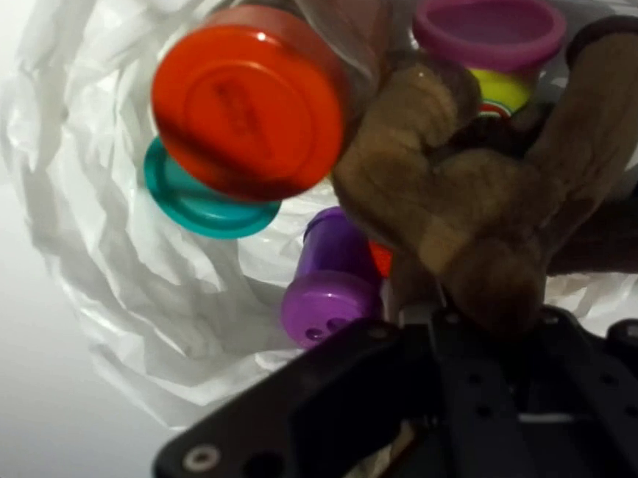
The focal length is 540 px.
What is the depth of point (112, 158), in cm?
21.2
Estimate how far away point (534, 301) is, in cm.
12.5
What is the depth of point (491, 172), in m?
0.134
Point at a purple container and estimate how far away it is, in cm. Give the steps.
Position in the image: (331, 296)
Endpoints: (285, 293), (370, 254)
Size in the image = √((370 − 285)² + (293 − 254)²) = 94 px
Real size ≈ 4.2 cm
Depth = focal length × real size ÷ size in the image = 540 × 4.2 ÷ 94 = 24.1 cm
